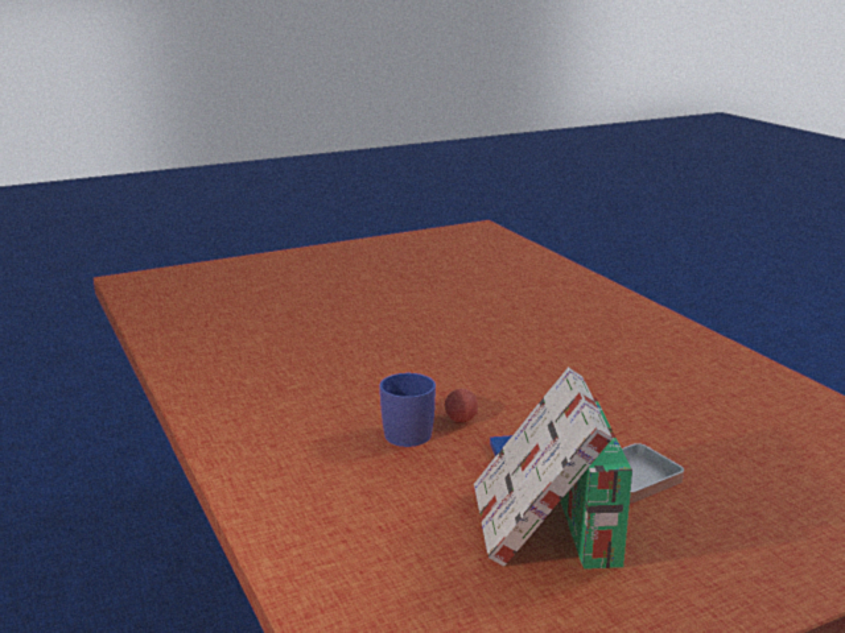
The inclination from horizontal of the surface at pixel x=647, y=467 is 1°.
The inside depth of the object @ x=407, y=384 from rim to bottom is 56 millimetres.
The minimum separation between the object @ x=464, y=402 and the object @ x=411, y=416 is 22 millimetres.
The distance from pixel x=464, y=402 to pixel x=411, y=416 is 79 millimetres.
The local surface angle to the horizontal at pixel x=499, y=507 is 55°.
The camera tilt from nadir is 68°.
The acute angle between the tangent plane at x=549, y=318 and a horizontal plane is 0°.
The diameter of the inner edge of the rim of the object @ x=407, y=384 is 58 millimetres.
